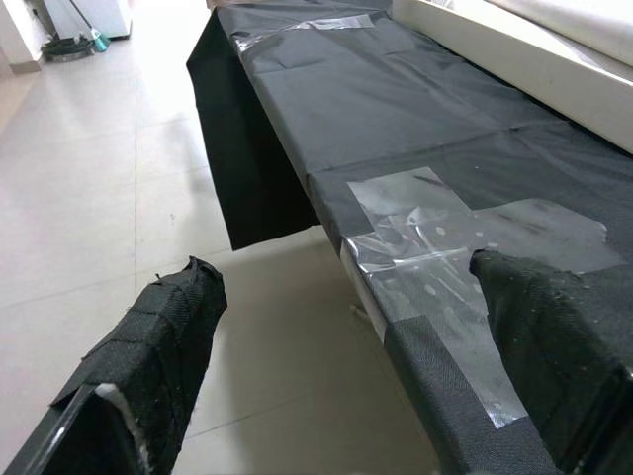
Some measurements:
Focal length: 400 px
Looking from the camera, how much further away is the spot at (x=280, y=55) than the spot at (x=565, y=380) in centimeters? Roughly is fine.
by 38 cm
Looking from the camera, how much further away is the spot at (x=608, y=255) than the spot at (x=140, y=328) in centimeters? Roughly is fine.
by 12 cm
Looking from the camera, how much further away is the spot at (x=406, y=103) than the spot at (x=168, y=456) in centimeters? Roughly is fine.
by 26 cm
Length of the straight line joining the spot at (x=406, y=103) and the spot at (x=280, y=55) in centimeters? Roughly is fine.
The distance is about 18 cm.
Could you work out the distance between the spot at (x=565, y=380) and the spot at (x=140, y=328) in centimeters? Roughly is fine.
Just about 7 cm.
Depth estimate for the spot at (x=593, y=102), please. I need it in centimeters. Roughly is fine.
27 cm, roughly.
